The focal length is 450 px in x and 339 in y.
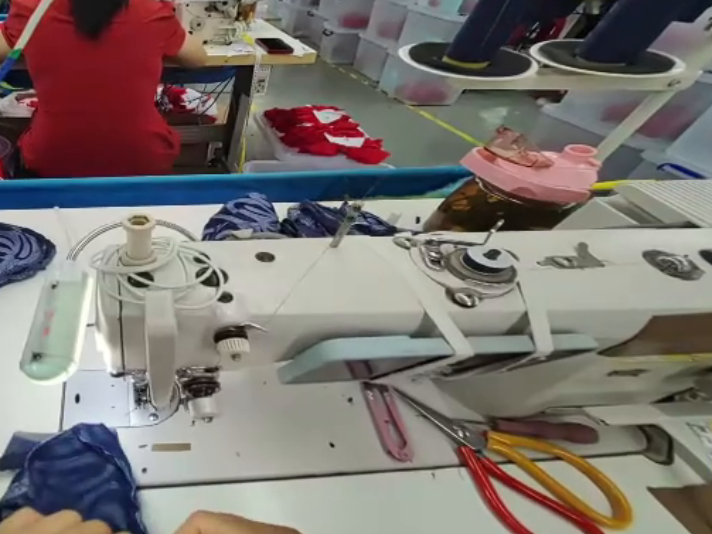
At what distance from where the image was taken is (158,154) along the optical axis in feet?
3.437

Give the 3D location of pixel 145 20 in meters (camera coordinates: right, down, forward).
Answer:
(-0.384, -0.662, 0.774)

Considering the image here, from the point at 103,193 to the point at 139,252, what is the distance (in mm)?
514

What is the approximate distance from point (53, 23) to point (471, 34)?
0.771 m

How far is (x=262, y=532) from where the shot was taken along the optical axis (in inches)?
9.86

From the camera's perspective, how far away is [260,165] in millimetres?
1668

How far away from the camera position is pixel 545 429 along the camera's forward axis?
48.9 cm

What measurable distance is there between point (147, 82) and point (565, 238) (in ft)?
2.975

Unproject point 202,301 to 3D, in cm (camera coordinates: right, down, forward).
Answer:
(-7.1, 2.4, 21.5)

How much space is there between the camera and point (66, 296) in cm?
20.4

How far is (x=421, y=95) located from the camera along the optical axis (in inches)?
134.26

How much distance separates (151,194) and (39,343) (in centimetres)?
54.6

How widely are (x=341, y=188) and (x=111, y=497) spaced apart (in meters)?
0.685

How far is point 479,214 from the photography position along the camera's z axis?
61.4 cm

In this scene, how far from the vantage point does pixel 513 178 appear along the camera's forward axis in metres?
0.536

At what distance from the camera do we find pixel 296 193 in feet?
2.618

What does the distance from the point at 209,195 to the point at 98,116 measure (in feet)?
1.497

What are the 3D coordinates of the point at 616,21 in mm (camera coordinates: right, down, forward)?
(218, -298, 520)
